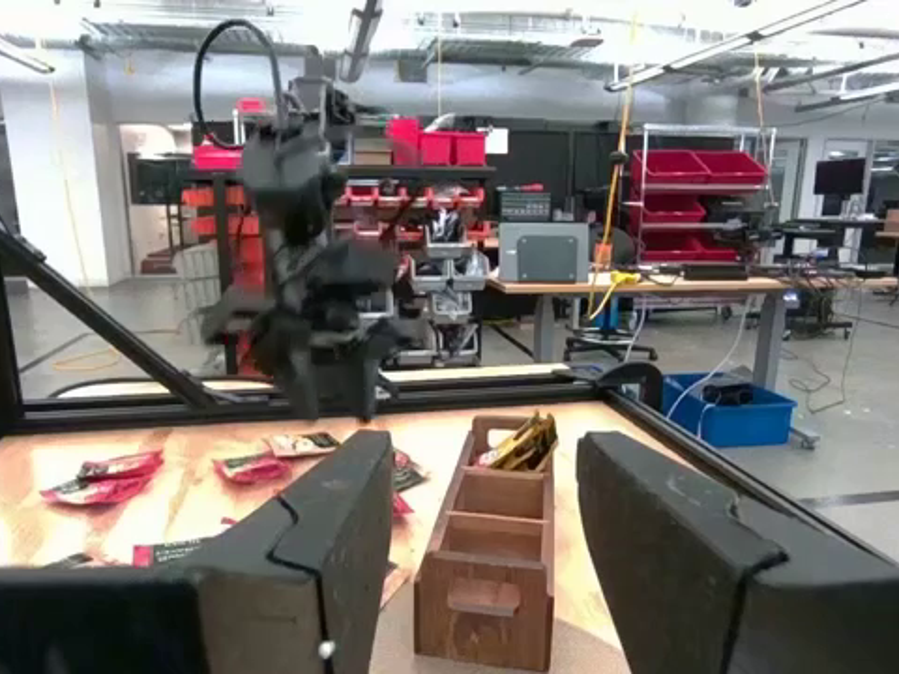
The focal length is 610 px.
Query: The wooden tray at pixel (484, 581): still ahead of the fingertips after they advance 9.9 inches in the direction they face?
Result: nope
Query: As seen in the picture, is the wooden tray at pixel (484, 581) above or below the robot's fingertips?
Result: below
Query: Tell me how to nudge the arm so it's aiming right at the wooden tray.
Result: 0.9 inches to the right and 7.6 inches down
